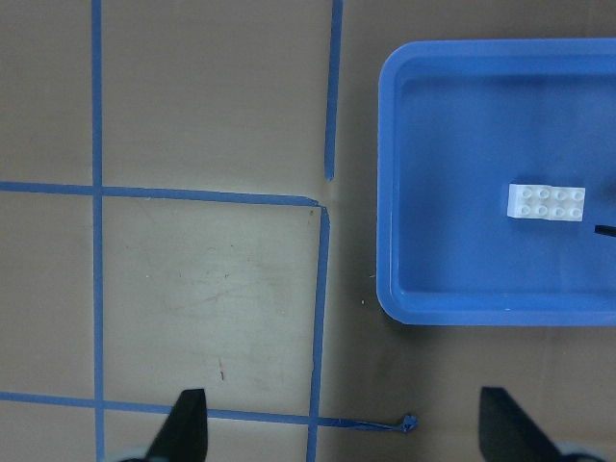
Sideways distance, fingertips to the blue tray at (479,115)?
right by 15.4 cm
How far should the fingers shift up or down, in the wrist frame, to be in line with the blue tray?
up by 14.2 cm
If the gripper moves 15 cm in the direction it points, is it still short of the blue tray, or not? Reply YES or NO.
YES
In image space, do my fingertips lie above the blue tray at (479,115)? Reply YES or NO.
NO
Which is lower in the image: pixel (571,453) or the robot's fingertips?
pixel (571,453)
